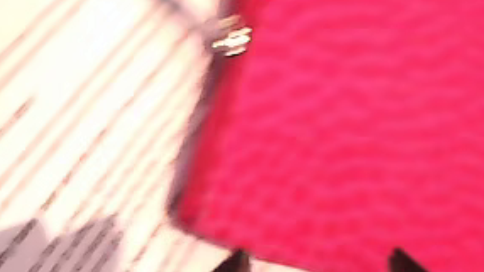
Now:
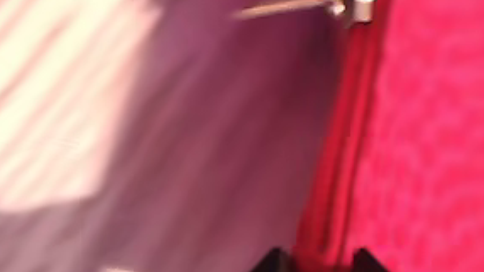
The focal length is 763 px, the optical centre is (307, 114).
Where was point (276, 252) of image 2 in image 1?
on the gripper
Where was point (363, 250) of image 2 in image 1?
on the gripper
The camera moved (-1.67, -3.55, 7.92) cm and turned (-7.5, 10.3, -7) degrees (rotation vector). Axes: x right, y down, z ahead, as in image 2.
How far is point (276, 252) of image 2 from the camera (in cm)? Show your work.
Match in image 1: it moves with the camera, so can't triangulate
Estimated depth ≈ 12.8 cm
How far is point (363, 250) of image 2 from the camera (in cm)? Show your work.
Match in image 1: it moves with the camera, so can't triangulate
Estimated depth ≈ 13.0 cm
